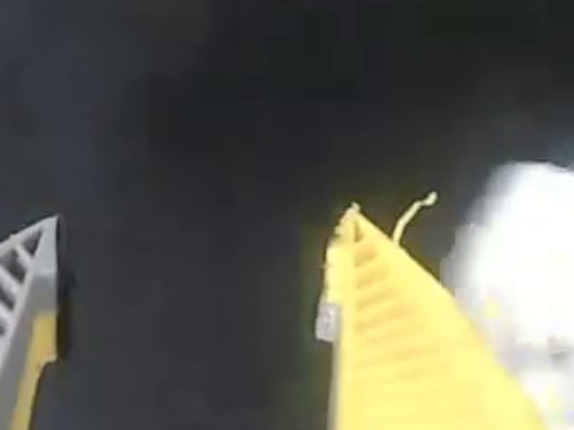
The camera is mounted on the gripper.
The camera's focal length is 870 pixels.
- Between the point at (459, 388) and the point at (223, 319), which is at greater depth?
= point at (223, 319)
- What is the depth value of the point at (444, 39)? (Unit: cm) Leave out the unit.
= 15.2
- How far does the camera sit from the point at (471, 56)? (Unit: cm) Leave out the unit.
= 15.2
- Distance of the point at (269, 31) from the lens? (Unit: cm) Leave out the unit.
= 15.1
- How far from the camera would you say the point at (75, 14) is? (Unit: cm) Leave out the unit.
= 15.1
- Report the depth value at the point at (179, 162). (Unit: cm) Leave out the unit.
= 15.4
- Estimate how far the point at (223, 319) lies from the point at (471, 56) in the physical scene. (Unit: cm) Leave out the unit.
= 6.2
